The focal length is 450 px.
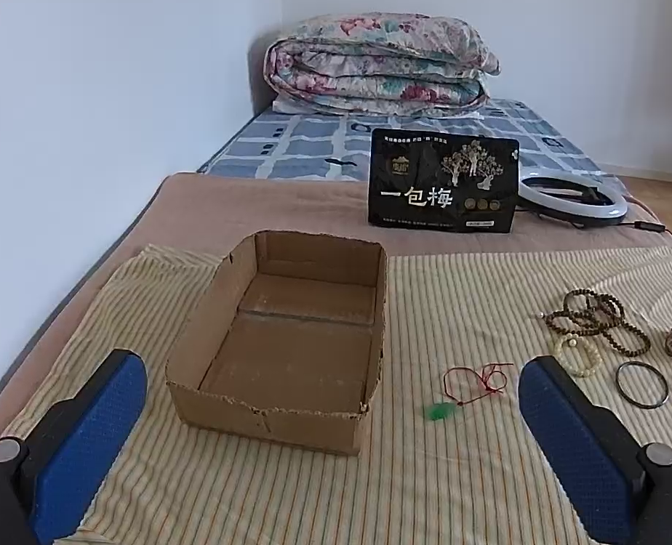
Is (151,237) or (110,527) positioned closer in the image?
(110,527)

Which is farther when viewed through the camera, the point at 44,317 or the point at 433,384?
the point at 44,317

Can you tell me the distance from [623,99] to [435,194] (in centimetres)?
167.1

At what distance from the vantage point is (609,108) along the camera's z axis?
1.684 m

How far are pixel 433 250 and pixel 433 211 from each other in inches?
2.85

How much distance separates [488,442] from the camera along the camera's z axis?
0.360m

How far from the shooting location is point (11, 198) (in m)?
0.404

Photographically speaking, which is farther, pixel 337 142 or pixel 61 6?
pixel 337 142

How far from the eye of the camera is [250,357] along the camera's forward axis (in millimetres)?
444

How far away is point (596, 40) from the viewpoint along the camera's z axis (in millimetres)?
1521

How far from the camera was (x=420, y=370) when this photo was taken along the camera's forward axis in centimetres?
43.6

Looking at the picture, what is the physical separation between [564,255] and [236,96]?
97.9 cm

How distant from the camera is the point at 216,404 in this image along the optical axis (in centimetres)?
33.1

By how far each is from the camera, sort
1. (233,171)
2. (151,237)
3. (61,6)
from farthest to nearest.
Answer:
(233,171)
(151,237)
(61,6)

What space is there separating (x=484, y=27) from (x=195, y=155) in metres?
1.343

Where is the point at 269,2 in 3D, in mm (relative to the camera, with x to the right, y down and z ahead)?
(-240, -969, 1394)

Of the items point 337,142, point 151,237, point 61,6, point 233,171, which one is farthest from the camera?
point 337,142

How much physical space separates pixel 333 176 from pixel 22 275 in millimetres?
620

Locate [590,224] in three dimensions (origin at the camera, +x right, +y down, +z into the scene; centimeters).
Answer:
(44.5, -7.4, 69.1)

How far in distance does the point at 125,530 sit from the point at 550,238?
27.17 inches

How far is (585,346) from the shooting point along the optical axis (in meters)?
0.452

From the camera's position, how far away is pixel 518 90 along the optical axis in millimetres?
1705

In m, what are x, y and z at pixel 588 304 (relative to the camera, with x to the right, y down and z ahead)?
(0.322, 0.048, 0.509)
